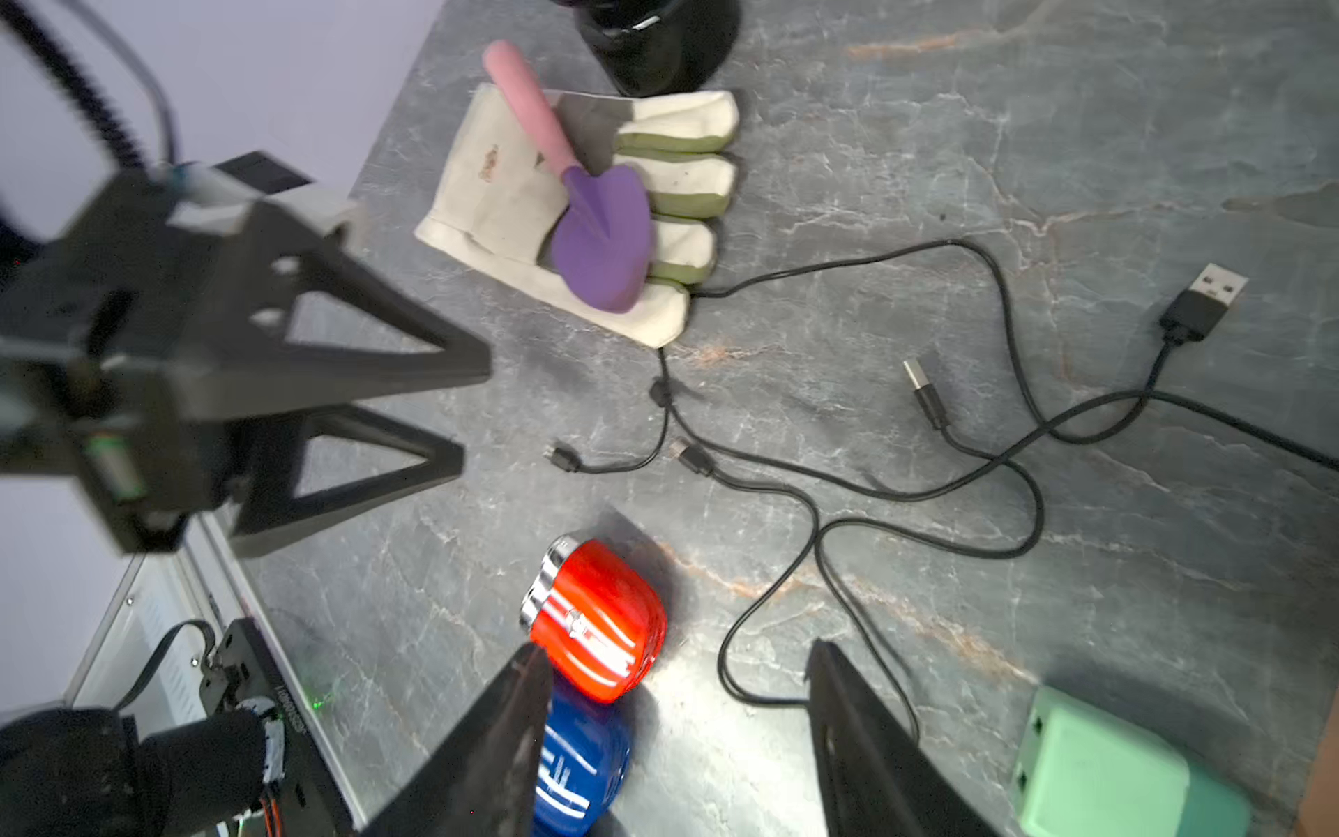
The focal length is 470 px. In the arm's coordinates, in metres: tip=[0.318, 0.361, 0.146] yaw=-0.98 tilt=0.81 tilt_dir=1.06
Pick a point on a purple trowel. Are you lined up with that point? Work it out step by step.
Purple trowel: at (601, 233)
Where the gripper would land, going straight down: (801, 598)
Error right in the image ≈ -0.102 m
Error up in the image ≈ 0.187 m
Image right, in the arm's axes = (cos(yaw), sin(yaw)) = (cos(-0.98), sin(-0.98)) = (0.557, -0.830)
Image up, in the arm's axes = (-sin(yaw), cos(yaw)) = (0.830, 0.557)
Move = error right × image right + error up × image up = -0.102 × (0.557, -0.830) + 0.187 × (0.830, 0.557) = (0.098, 0.189) m
Target = tip + move = (0.318, 0.361) + (0.098, 0.189) = (0.416, 0.550) m
Distance to move = √(0.098² + 0.189²) = 0.213 m
Lined up (within 0.02 m)? 0.213 ≥ 0.02, so no
